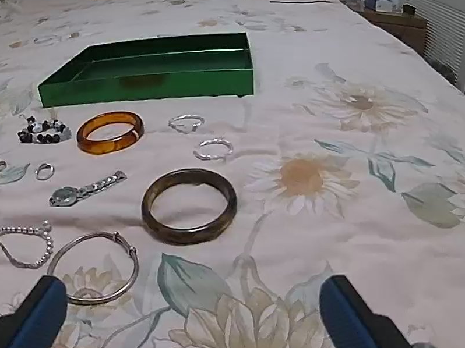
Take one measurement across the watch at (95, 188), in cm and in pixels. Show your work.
Physical span ≈ 7.2 cm
Edge pixels: (49, 202), (124, 180)
Span in the image = √((124 - 49)² + (202 - 180)²) = 78 px
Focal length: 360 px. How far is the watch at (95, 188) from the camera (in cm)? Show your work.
Distance from the camera = focal length · physical span / span in the image = 360 · 7.2 / 78 = 33.2 cm
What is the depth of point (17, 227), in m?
0.280
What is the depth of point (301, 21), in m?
0.830
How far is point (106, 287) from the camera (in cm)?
23.1
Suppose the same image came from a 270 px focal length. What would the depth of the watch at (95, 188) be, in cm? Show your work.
Distance from the camera = focal length · physical span / span in the image = 270 · 7.2 / 78 = 24.9 cm
